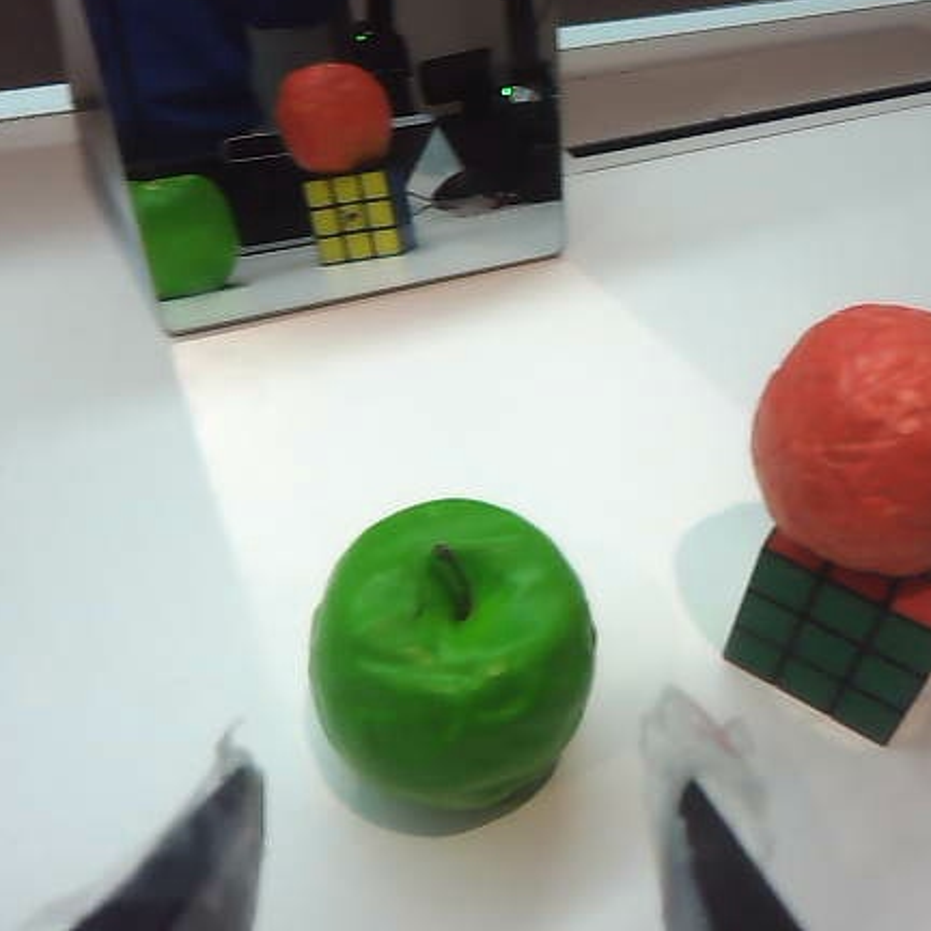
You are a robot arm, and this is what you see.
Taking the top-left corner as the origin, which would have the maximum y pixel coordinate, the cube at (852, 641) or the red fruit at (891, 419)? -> The cube.
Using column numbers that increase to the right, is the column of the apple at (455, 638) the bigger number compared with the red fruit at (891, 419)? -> No.
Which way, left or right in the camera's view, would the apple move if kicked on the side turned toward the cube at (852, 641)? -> Left.
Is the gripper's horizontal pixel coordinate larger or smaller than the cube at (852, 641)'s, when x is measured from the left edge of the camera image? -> Smaller.
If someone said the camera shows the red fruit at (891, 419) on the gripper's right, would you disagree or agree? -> Agree.
